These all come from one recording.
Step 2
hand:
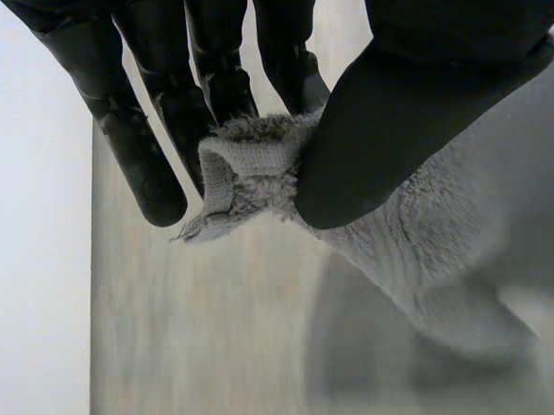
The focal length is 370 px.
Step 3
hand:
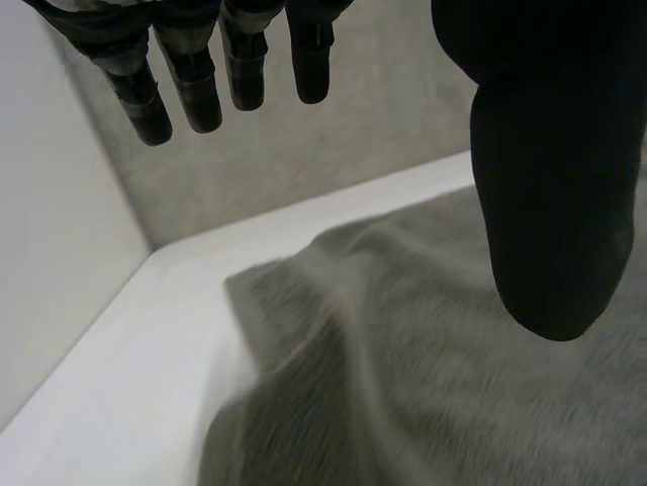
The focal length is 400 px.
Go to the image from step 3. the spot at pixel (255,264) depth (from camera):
49.1 centimetres.
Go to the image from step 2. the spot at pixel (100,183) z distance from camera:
61.7 centimetres.
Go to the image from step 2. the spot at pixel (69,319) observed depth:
49.2 centimetres.
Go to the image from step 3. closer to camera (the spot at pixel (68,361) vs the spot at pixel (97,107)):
The spot at pixel (68,361).
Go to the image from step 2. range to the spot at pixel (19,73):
46.2 centimetres.
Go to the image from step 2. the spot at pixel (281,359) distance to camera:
55.5 centimetres.
